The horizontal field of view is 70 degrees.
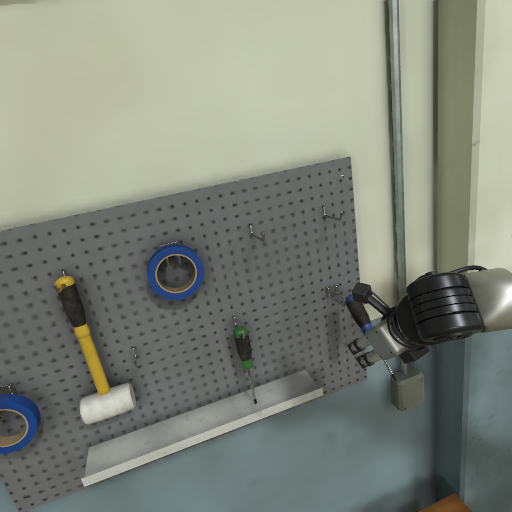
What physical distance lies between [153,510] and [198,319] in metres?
0.560

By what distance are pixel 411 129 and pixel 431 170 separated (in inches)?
4.87

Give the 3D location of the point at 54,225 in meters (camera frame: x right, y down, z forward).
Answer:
(-0.373, -0.056, 0.669)

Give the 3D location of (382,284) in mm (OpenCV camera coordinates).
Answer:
(340, 77, 973)

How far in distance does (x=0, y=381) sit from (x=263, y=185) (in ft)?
2.165

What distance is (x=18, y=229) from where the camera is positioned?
0.653 meters

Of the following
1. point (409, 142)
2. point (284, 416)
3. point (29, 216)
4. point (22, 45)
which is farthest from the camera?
point (284, 416)

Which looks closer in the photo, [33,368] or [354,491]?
[33,368]

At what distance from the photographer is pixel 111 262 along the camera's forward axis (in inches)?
28.30

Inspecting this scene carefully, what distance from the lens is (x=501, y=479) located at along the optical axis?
3.948ft

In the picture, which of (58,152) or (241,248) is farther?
(241,248)

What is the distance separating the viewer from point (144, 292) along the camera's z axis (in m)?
0.756

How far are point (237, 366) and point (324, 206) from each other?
0.435m

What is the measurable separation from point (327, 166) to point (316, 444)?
797 mm

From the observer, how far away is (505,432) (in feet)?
3.721

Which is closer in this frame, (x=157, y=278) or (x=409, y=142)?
(x=157, y=278)

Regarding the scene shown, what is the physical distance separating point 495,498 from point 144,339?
130.9 centimetres

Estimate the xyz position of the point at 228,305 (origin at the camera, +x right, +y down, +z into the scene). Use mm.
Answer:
(-63, 113, 825)

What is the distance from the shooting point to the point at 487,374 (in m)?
1.026

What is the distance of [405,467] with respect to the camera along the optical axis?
1221mm

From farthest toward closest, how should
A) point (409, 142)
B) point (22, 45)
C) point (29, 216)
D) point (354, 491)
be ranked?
1. point (354, 491)
2. point (409, 142)
3. point (29, 216)
4. point (22, 45)

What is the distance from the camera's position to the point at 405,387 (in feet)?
3.410

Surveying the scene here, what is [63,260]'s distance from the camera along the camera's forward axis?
69.1 cm
